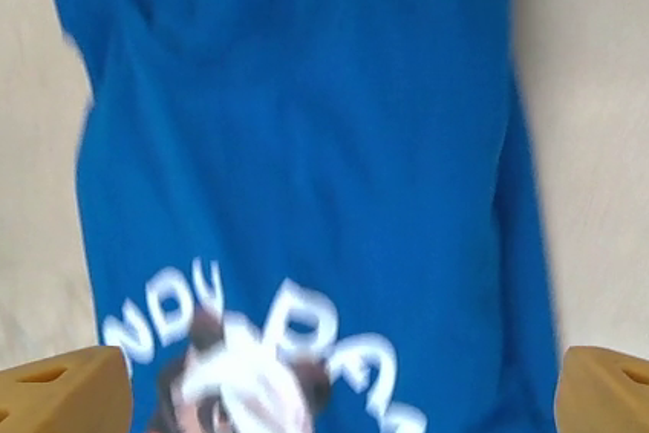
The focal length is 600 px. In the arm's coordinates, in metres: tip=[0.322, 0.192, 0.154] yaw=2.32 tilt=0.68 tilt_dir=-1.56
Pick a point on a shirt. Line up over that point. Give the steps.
Shirt: pixel (313, 147)
Where the gripper would land: (548, 244)
Offset right in the picture ≈ -0.076 m
Offset up in the picture ≈ 0.035 m
Picture right, in the arm's axes = (cos(yaw), sin(yaw)) = (cos(2.32), sin(2.32)) = (-0.681, 0.732)
Picture up, in the arm's axes = (-sin(yaw), cos(yaw)) = (-0.732, -0.681)
Move = offset right × picture right + offset up × picture up = -0.076 × (-0.681, 0.732) + 0.035 × (-0.732, -0.681) = (0.026, -0.079) m
New position = tip + move = (0.322, 0.192) + (0.026, -0.079) = (0.348, 0.113) m
Length of the move = √(0.026² + (-0.079)²) = 0.083 m
Lined up before the move (within 0.02 m)? 0.083 ≥ 0.02, so no
